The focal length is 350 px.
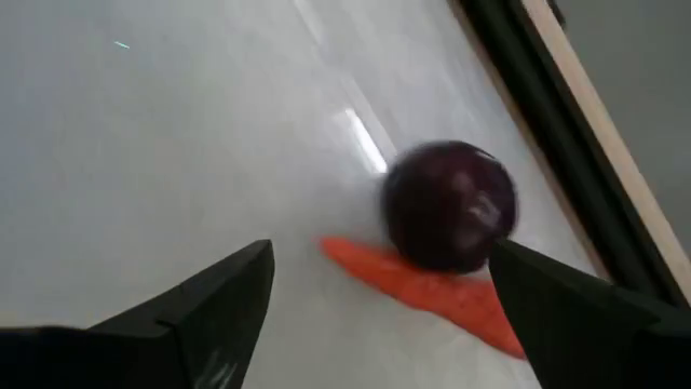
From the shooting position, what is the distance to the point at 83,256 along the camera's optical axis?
0.224 m

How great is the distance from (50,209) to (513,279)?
27.3 centimetres

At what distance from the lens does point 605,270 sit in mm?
224

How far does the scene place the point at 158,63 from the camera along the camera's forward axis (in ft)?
0.767

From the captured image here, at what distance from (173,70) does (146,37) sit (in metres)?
0.030

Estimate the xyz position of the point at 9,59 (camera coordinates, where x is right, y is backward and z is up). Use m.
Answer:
(-0.226, -0.232, 0.093)

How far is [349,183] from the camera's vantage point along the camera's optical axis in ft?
0.754

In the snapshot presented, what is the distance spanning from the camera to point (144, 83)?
233mm

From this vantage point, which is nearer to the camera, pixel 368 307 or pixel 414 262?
pixel 414 262

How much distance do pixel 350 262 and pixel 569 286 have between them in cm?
15.2

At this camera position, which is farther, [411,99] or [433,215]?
[411,99]

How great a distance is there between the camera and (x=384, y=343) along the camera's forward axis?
0.734 feet

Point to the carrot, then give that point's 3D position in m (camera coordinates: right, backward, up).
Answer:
(432,290), at (0.048, -0.202, -0.052)

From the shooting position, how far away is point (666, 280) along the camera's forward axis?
0.705ft

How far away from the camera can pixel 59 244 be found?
22.4 cm

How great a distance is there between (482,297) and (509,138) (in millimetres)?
106

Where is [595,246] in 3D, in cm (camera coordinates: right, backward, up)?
(15.8, -22.4, -3.1)
